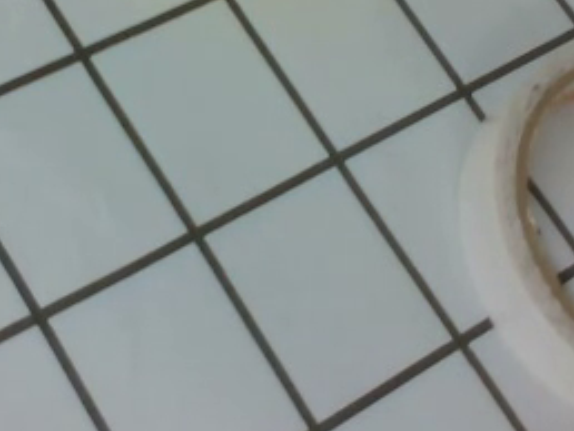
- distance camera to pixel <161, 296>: 29 cm
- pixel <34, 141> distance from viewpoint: 29 cm
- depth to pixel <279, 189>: 31 cm
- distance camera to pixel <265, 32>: 32 cm
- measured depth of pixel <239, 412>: 29 cm
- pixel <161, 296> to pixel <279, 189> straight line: 4 cm
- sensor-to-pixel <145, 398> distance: 28 cm
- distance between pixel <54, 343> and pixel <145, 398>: 2 cm
